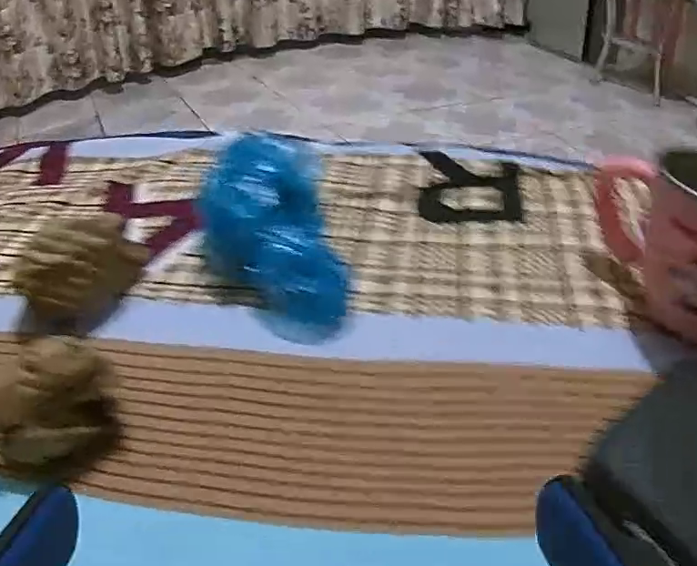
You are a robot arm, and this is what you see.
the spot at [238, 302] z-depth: 238 millimeters
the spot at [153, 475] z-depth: 168 millimeters
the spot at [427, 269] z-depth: 260 millimeters
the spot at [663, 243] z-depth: 203 millimeters
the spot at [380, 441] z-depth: 183 millimeters
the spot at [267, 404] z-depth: 195 millimeters
